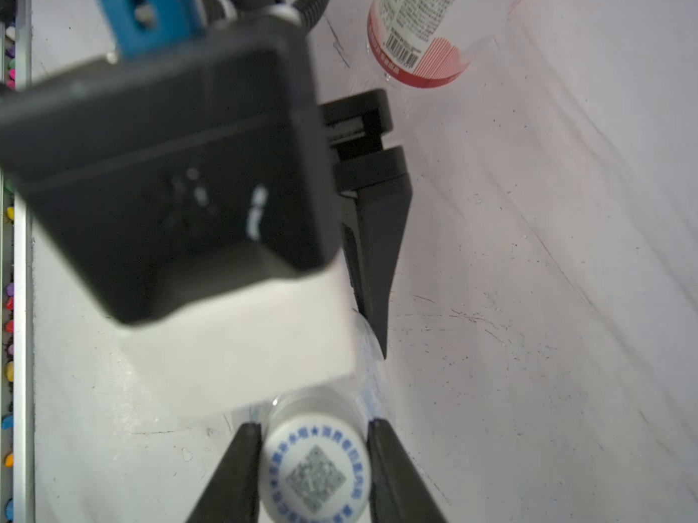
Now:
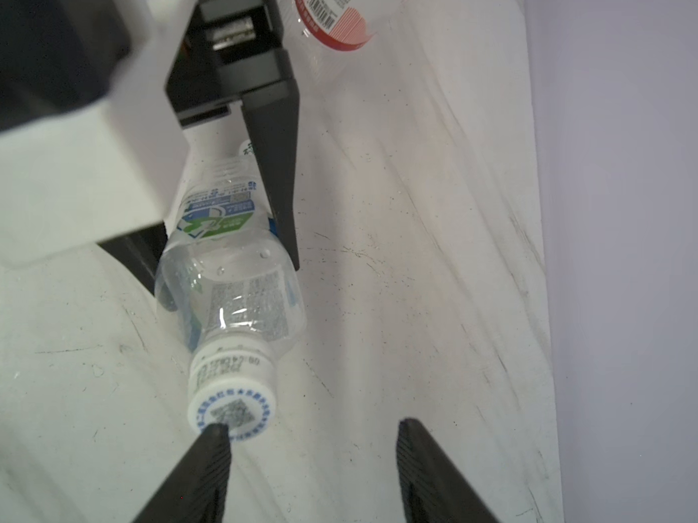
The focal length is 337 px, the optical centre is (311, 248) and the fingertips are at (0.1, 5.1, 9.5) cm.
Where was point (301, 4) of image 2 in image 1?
[377, 47]
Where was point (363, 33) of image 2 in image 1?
[457, 63]
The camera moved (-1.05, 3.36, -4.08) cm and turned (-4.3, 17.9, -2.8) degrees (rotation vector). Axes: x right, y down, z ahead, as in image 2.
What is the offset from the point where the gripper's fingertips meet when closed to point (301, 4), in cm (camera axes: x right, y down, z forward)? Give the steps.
Same point in image 1: (377, 47)
Lens distortion: small
Corrected for the turn = (377, 47) rotated by (4.3, -17.9, 2.8) degrees = (282, 16)
Disparity in x = 282 - 301 = -19 px
Pixels from centre = 282 - 311 = -29 px
Depth = (focal length · move right - pixels from centre · move ahead) / disparity = (337 · (-1.05) - (-29) · (-4.08)) / (-19) = (-353.85 - 118.32) / (-19) = -472.17 / (-19) = 24.9 cm
Right of the camera ≈ -0.8 cm
Down from the camera ≈ -16.8 cm
From the fingertips = (right, down, depth) - fingertips = (-0.8, -16.8, 24.9) - (0.1, 5.1, 9.5) = (-0.9, -21.9, 15.4) cm
Is that point where the fingertips would close? no
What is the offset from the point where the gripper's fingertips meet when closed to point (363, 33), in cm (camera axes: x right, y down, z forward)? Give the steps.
Same point in image 1: (457, 63)
Lens distortion: small, but non-square pixels can throw off triangulation
Estimated depth ≈ 25.0 cm
Right of the camera ≈ 3.8 cm
Down from the camera ≈ -14.8 cm
From the fingertips = (right, down, depth) - fingertips = (3.8, -14.8, 25.0) - (0.1, 5.1, 9.5) = (3.7, -19.9, 15.5) cm
Is that point where the fingertips would close? no
